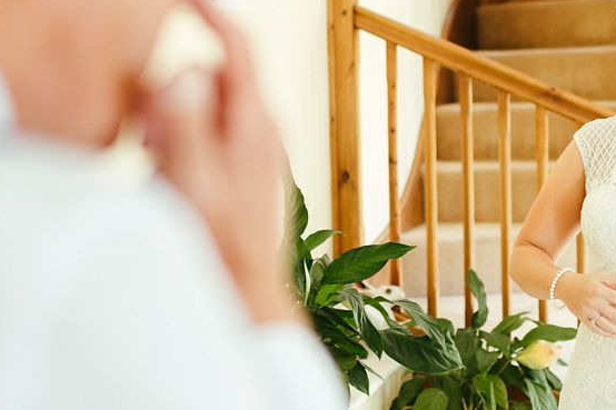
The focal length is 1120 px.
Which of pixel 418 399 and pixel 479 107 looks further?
pixel 479 107

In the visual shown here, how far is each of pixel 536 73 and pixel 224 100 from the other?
500 cm

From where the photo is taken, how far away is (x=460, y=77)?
345cm

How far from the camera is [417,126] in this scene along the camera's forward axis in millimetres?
4983

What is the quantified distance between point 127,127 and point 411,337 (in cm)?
243

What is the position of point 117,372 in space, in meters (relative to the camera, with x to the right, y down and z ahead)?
(-0.06, 0.05, 0.35)

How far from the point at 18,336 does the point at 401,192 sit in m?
4.43

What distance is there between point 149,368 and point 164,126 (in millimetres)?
153

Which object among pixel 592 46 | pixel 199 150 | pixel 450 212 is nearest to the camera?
pixel 199 150

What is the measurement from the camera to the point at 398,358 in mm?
2864

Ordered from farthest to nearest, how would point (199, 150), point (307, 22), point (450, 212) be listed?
point (450, 212), point (307, 22), point (199, 150)

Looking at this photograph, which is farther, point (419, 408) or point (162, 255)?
point (419, 408)

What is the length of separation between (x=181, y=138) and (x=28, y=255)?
146mm

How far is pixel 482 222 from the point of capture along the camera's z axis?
186 inches

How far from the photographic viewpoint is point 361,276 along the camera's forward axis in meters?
2.78

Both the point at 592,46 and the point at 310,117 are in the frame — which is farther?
the point at 592,46

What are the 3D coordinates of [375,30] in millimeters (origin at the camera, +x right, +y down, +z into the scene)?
(213, -554, 3563)

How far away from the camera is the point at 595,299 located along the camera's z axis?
7.45ft

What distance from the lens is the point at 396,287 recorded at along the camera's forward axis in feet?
12.3

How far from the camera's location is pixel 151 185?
1.51 feet

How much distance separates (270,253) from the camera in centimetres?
48

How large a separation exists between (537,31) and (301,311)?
11.7 ft

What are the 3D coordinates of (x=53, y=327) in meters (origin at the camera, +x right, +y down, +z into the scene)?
(-0.08, 0.04, 0.34)
